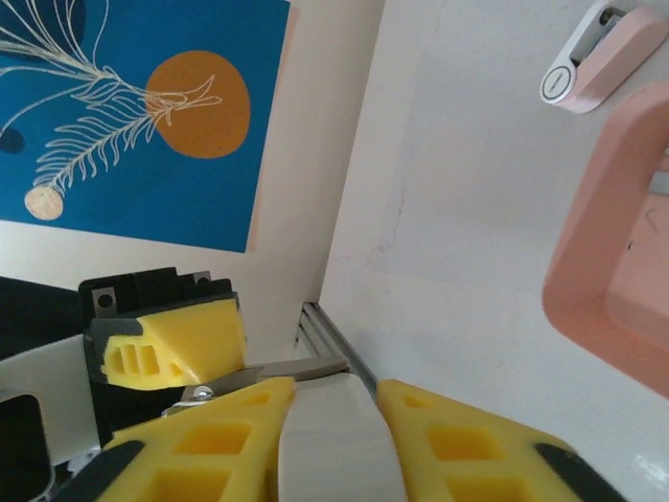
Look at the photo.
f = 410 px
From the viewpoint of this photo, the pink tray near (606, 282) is 9.3 in away.
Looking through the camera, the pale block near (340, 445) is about 2.4 in away.
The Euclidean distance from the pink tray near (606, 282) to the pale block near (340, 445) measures 9.4 in.
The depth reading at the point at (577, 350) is 10.0 in.
